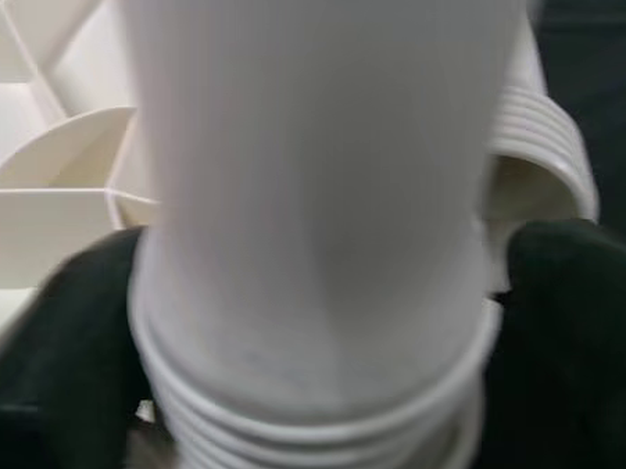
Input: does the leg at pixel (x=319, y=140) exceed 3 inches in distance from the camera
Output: no
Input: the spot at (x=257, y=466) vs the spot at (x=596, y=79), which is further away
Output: the spot at (x=596, y=79)
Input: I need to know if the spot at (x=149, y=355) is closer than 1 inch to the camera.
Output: no
